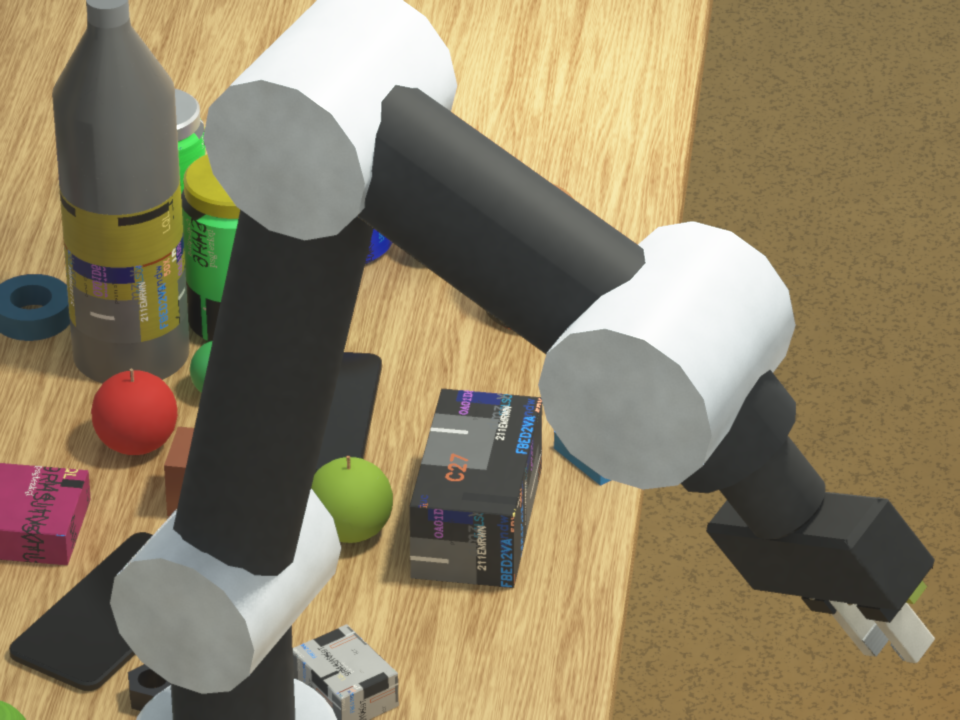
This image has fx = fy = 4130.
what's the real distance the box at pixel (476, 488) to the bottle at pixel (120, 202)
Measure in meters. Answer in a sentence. The actual distance between the box at pixel (476, 488) and the bottle at pixel (120, 202) is close to 0.34 metres.
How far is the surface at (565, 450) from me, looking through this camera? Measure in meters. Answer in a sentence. The range from the camera to the surface at (565, 450) is 3.00 metres.
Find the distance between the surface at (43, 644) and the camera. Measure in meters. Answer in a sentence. In this image, the depth of the surface at (43, 644) is roughly 2.82 metres.
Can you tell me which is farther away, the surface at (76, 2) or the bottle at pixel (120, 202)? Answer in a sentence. Between the surface at (76, 2) and the bottle at pixel (120, 202), the more distant from the lens is the surface at (76, 2).
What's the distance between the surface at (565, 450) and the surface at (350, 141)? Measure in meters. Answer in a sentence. As the crow flies, the surface at (565, 450) to the surface at (350, 141) is 0.73 metres.
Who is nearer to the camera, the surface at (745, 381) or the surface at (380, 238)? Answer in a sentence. In this photo, of the surface at (745, 381) and the surface at (380, 238), the one closer to the camera is the surface at (745, 381).
